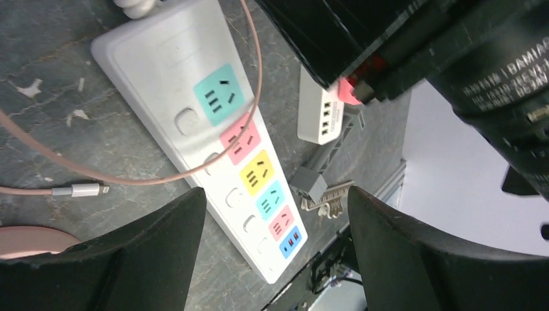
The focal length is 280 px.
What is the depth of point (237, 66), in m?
0.202
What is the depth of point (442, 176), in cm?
67.6
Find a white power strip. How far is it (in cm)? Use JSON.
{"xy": [321, 103], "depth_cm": 29.8}
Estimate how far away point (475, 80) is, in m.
0.107
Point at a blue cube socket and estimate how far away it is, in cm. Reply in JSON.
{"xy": [218, 92], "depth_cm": 19.6}
